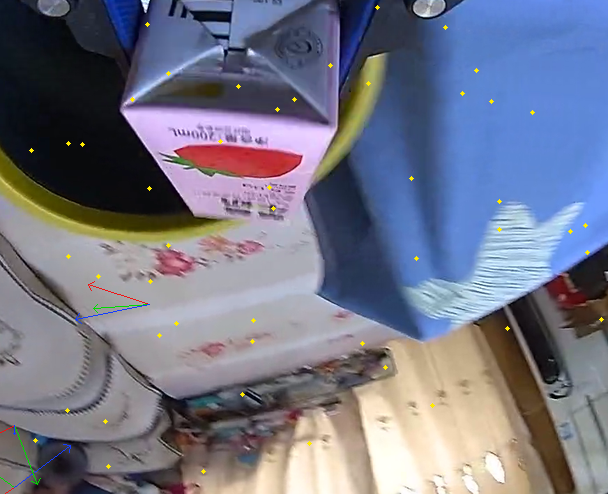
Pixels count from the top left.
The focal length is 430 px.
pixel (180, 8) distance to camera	9cm
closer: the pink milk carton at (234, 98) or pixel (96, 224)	the pink milk carton at (234, 98)
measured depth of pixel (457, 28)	16cm
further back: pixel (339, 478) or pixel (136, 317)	pixel (339, 478)
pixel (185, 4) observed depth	9cm
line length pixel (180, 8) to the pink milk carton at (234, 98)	3cm
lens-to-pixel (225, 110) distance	9cm
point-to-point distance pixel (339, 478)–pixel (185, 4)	281cm
